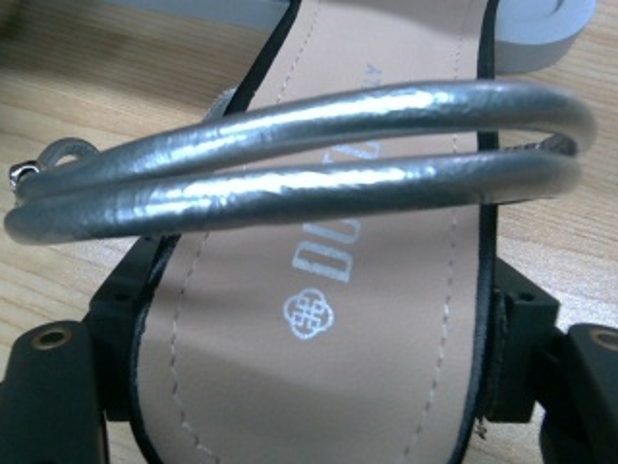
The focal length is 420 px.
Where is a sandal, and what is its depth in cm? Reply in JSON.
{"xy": [308, 352], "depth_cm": 5.7}
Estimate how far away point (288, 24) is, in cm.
8.6
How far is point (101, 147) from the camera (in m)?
0.142
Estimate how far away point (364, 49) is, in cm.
8.1
